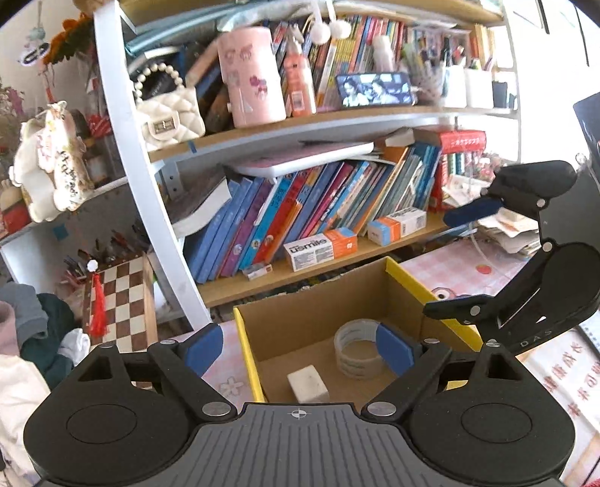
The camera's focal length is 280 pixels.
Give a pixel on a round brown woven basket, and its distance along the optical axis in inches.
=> no round brown woven basket visible
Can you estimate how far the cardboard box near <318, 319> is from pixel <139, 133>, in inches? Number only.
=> 15.3
